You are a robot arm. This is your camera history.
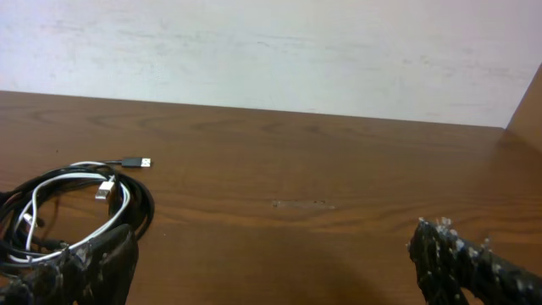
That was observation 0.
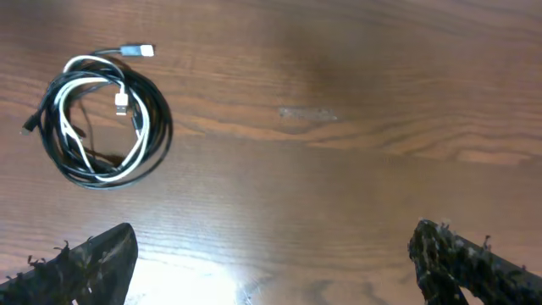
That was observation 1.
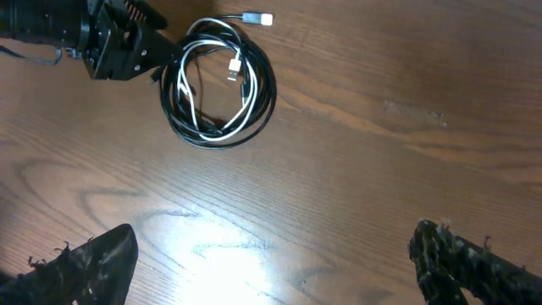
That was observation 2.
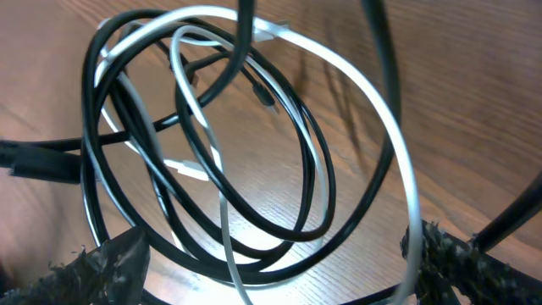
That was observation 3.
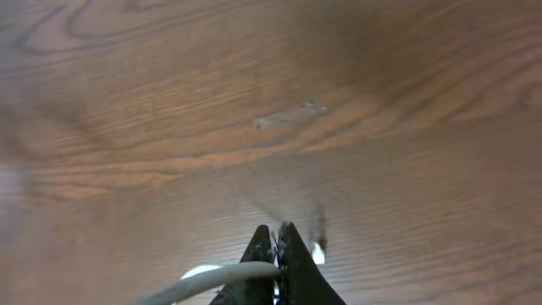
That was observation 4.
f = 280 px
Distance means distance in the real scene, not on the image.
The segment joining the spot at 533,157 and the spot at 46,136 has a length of 57.9 centimetres.
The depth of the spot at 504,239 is 25.3 centimetres.
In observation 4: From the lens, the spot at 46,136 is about 38.8 centimetres away.
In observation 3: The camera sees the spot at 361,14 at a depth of 27.5 centimetres.
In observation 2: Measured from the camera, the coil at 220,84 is 38.4 centimetres away.
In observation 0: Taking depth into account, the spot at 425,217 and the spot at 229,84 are 43.9 centimetres apart.
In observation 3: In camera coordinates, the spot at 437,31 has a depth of 24.8 centimetres.
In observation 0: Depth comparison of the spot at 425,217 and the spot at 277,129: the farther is the spot at 277,129.
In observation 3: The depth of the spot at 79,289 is 6.6 centimetres.
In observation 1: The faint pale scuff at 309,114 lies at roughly 39.0 centimetres from the camera.
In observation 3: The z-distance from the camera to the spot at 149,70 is 35.9 centimetres.
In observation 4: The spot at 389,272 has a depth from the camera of 27.4 centimetres.
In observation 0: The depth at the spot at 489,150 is 53.8 centimetres.
